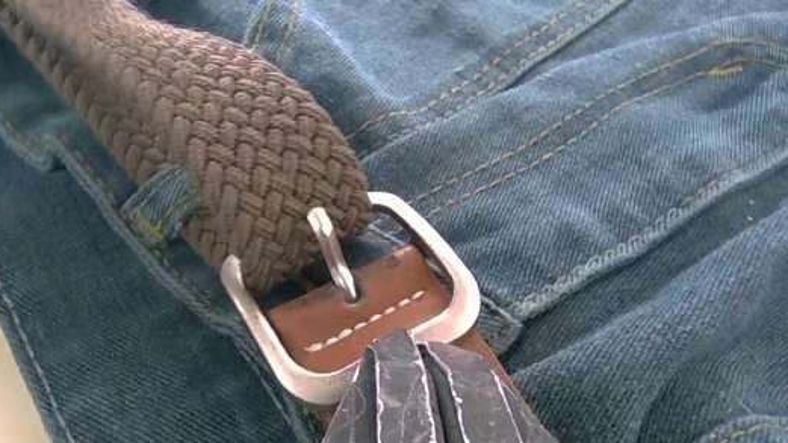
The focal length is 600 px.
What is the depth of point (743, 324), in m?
0.117
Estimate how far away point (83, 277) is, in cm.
13.5
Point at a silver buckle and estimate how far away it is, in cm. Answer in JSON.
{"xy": [316, 389], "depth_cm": 10.1}
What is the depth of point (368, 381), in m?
0.080
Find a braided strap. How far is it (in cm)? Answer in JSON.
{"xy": [170, 94], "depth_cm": 11.8}
